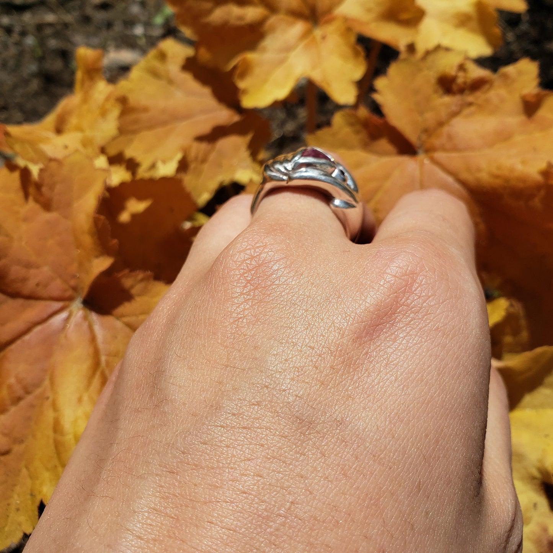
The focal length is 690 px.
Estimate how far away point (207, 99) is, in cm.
19.1
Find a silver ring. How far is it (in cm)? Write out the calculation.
Location: (321, 182)
Opposite edges: (267, 162), (362, 206)
Apparent size = sqrt((362 - 267)^2 + (206 - 162)^2) = 105 px
Actual size ≈ 2.1 cm
Distance = focal length * actual size / apparent size = 690 * 2.1 / 105 = 13.8 cm
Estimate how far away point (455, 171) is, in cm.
16.5
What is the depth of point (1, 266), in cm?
15.0
